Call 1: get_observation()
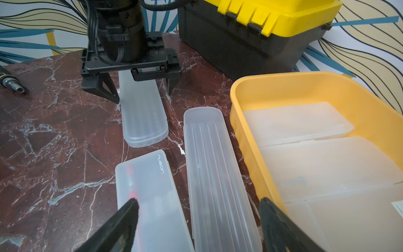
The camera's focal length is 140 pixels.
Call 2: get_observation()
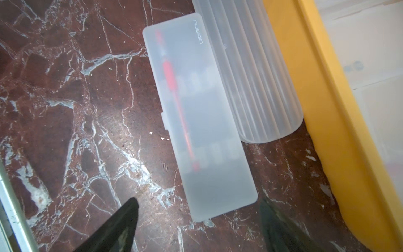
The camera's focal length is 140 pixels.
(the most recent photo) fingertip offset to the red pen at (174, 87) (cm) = 2.6 left, 5.3 up and 8.9 forward
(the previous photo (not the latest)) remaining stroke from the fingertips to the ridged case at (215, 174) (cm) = 8.8
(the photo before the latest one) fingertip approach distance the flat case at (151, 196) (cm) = 5.7
